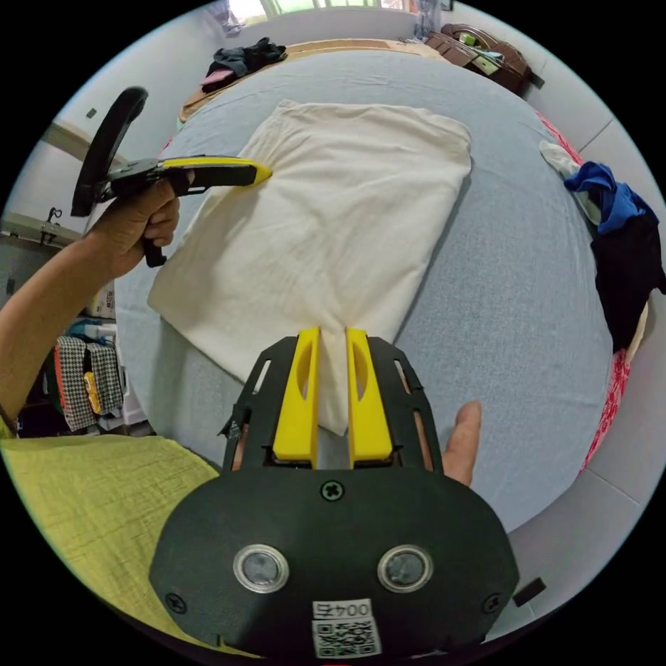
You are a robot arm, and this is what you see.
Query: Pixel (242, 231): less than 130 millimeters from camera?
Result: no
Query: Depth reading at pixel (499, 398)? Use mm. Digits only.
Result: 199
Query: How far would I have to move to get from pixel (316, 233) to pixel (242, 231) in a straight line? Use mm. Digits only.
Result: 113
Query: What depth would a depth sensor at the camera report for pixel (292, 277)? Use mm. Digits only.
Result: 234
